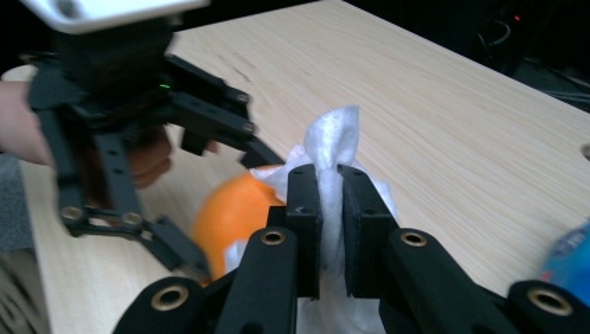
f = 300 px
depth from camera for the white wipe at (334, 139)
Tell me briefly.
Approximately 0.101 metres.
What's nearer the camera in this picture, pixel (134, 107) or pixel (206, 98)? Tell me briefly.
Pixel (134, 107) sits closer.
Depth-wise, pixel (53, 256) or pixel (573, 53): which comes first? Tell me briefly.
Pixel (53, 256) is closer.
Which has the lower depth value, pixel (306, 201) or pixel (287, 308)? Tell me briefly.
Pixel (287, 308) is closer.
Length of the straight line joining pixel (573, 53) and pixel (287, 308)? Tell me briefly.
approx 2.397 metres
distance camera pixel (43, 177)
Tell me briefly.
About 0.281 metres from the camera.
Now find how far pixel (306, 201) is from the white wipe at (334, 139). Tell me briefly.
About 0.030 metres apart.
